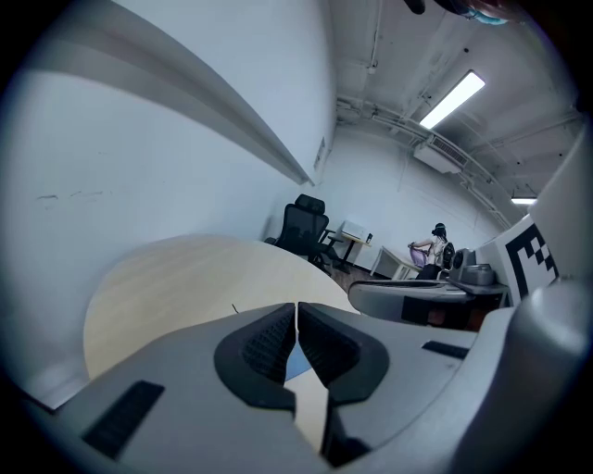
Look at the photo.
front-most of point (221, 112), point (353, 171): Point (221, 112)
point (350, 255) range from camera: 3.114 m
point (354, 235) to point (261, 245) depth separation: 1.835 m
